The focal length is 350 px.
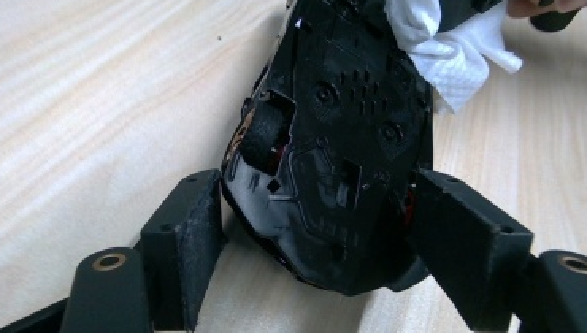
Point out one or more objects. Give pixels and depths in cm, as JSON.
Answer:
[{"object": "black toy car", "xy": [340, 140], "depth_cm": 9.6}]

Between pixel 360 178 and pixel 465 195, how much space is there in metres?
0.03

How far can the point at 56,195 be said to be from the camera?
10.4 cm

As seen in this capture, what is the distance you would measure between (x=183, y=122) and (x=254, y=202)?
64mm

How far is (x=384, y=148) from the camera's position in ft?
0.33

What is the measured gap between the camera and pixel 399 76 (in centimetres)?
11.8

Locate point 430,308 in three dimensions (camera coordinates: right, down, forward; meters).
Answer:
(0.048, 0.050, 0.120)

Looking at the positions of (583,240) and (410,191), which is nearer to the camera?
(410,191)

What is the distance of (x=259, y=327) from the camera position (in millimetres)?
101

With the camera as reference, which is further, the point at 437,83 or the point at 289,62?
the point at 437,83

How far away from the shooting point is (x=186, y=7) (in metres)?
0.17

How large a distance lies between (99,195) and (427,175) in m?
0.10

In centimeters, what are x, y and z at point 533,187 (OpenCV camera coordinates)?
(11.8, 1.1, 17.0)

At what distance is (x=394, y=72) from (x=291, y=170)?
0.06 meters

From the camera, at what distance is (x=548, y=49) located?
0.848 ft

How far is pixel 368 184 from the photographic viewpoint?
95 millimetres

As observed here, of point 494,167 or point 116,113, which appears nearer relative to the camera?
point 116,113

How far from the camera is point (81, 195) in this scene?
10.6 centimetres
